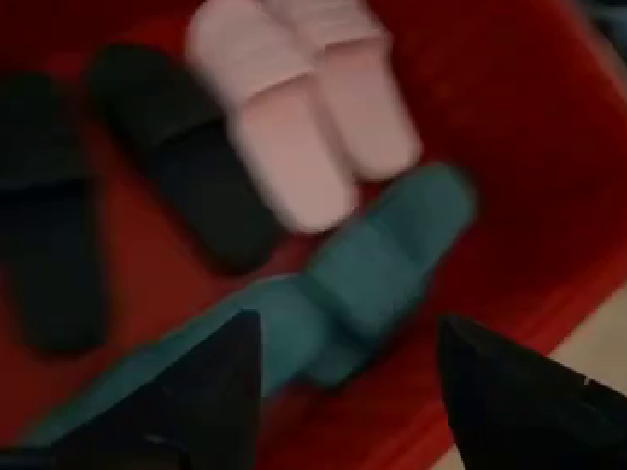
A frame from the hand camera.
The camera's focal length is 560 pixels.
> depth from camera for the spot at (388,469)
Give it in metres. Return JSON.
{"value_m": 0.276}
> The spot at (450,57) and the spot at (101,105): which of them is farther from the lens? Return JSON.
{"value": "spot at (450,57)"}
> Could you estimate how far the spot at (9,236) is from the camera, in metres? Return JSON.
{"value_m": 0.391}
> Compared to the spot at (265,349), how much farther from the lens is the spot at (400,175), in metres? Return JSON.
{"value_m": 0.118}
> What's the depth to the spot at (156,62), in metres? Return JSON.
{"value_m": 0.447}
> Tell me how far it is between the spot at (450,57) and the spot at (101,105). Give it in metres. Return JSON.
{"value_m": 0.318}
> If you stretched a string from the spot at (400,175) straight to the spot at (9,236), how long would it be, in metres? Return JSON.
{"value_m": 0.342}
